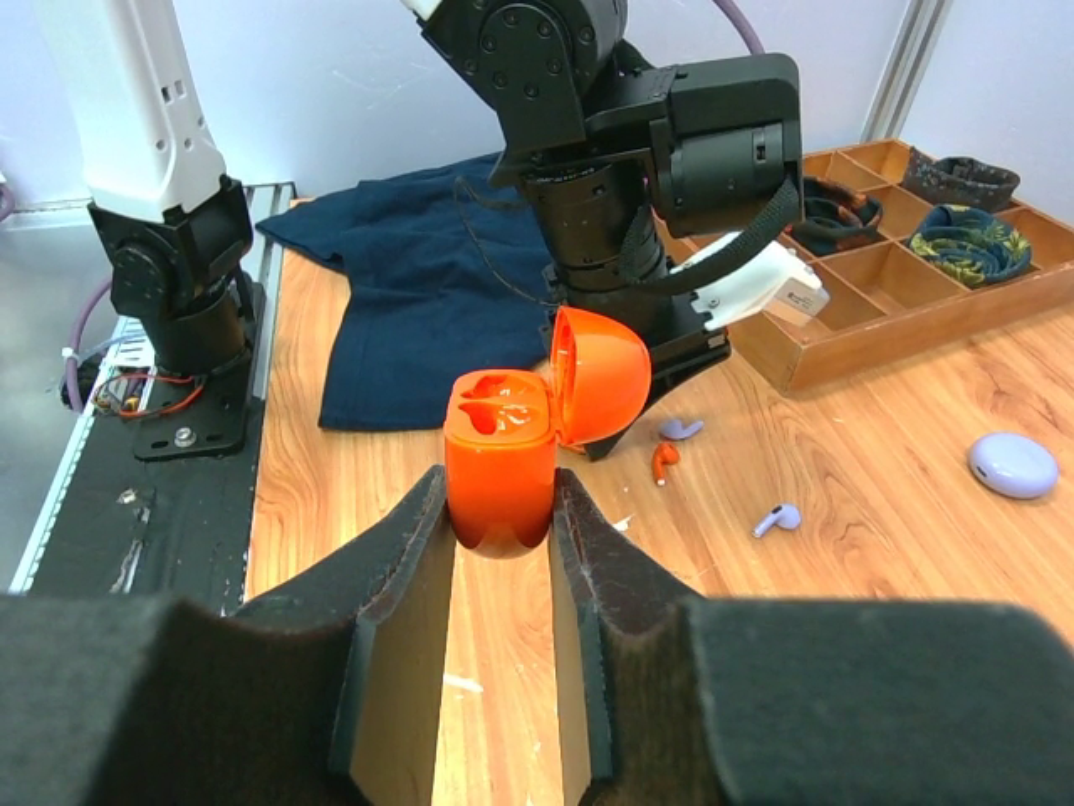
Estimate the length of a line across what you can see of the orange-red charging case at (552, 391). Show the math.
Real size: about 4.7 cm
Opposite edges: (451, 523), (608, 320)
Apparent size = sqrt((608 - 451)^2 + (523 - 320)^2) = 257 px
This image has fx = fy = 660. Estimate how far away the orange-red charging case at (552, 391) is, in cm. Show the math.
Depth = focal length * real size / apparent size = 660 * 4.7 / 257 = 12.1 cm
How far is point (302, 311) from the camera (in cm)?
56.2
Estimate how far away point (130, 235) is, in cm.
38.9
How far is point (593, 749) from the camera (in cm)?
6.4
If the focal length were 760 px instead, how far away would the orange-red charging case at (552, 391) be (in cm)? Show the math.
Depth = focal length * real size / apparent size = 760 * 4.7 / 257 = 13.9 cm
